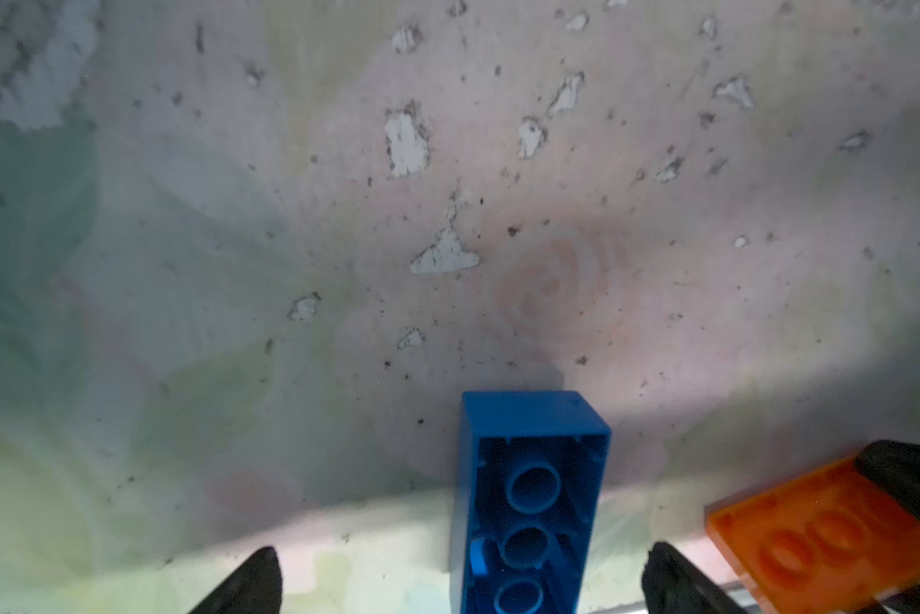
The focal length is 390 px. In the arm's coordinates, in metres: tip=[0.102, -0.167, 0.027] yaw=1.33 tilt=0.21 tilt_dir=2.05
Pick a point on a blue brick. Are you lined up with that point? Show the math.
Blue brick: at (527, 516)
Going straight down, the gripper lands at: (455, 549)
Error right in the picture ≈ 0.017 m
Error up in the picture ≈ 0.008 m
Picture right, in the arm's axes = (cos(yaw), sin(yaw)) = (cos(1.33), sin(1.33)) = (0.238, 0.971)
Picture up, in the arm's axes = (-sin(yaw), cos(yaw)) = (-0.971, 0.238)
Move = error right × picture right + error up × picture up = 0.017 × (0.238, 0.971) + 0.008 × (-0.971, 0.238) = (-0.004, 0.018) m
New position = tip + move = (0.102, -0.167) + (-0.004, 0.018) = (0.098, -0.149) m
Length of the move = √((-0.004)² + 0.018²) = 0.018 m
Lined up (within 0.02 m)? 0.018 < 0.02, so yes
